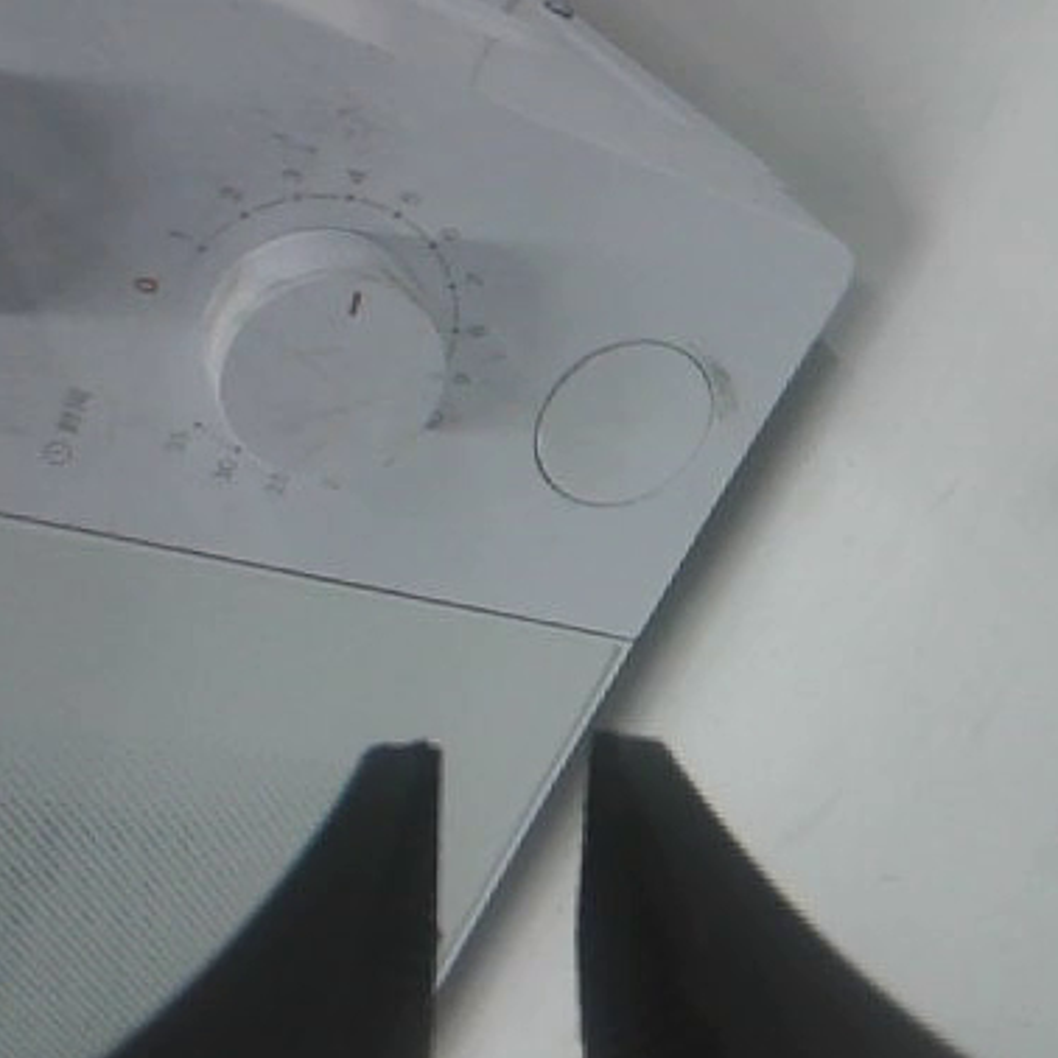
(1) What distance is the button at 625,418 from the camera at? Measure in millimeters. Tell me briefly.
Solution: Somewhere near 258 mm.
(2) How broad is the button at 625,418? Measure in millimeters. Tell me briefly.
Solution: Maybe 35 mm.
